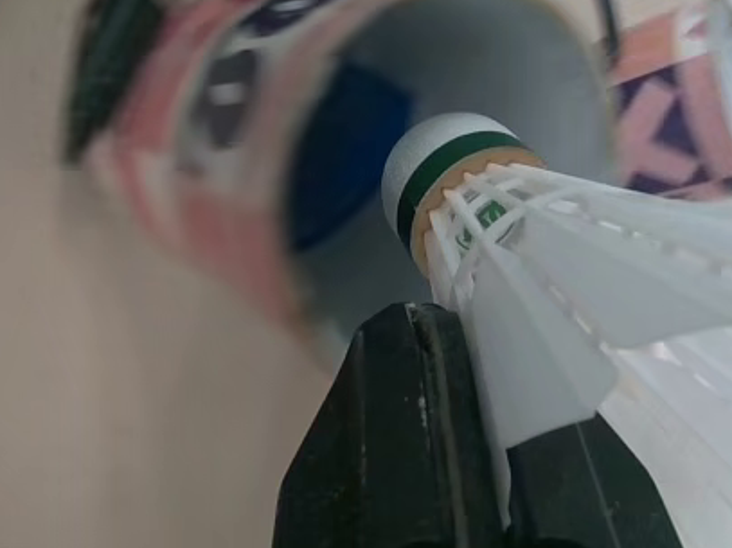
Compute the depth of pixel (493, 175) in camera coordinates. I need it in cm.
Close to 9.9 cm.
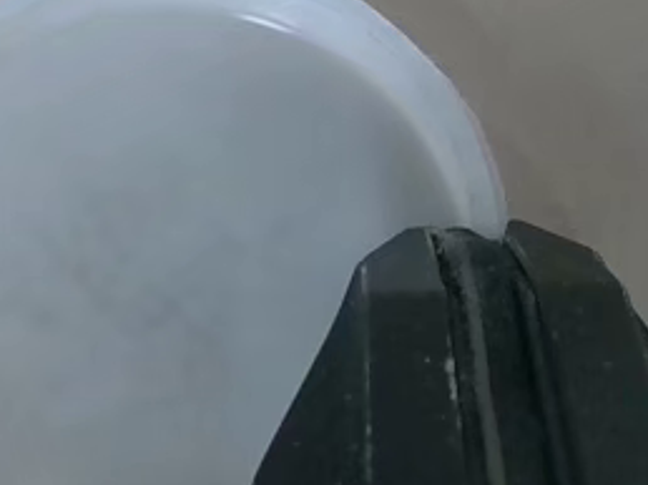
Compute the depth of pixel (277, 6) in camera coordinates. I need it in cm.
Close to 9.9 cm.
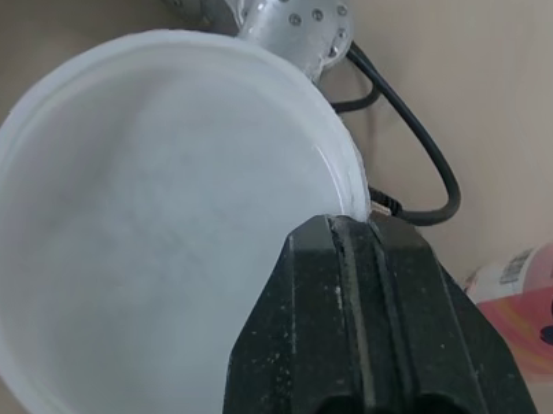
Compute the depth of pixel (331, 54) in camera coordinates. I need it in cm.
Close to 24.2 cm.
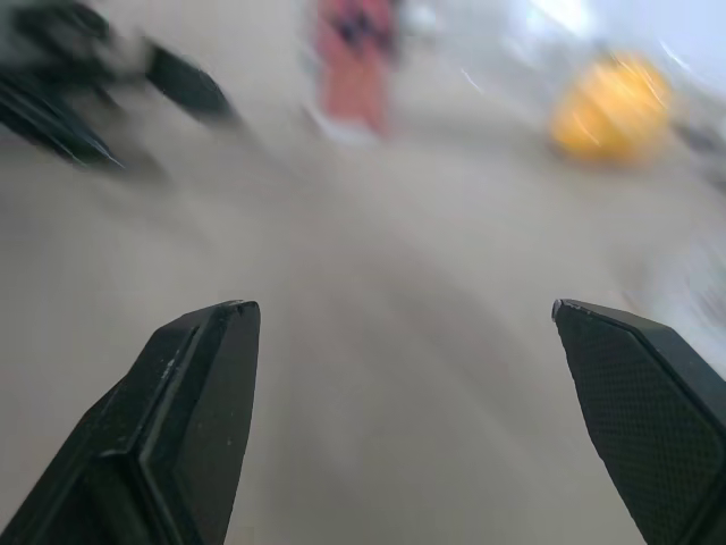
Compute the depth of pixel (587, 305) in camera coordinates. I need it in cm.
Close to 9.2 cm.
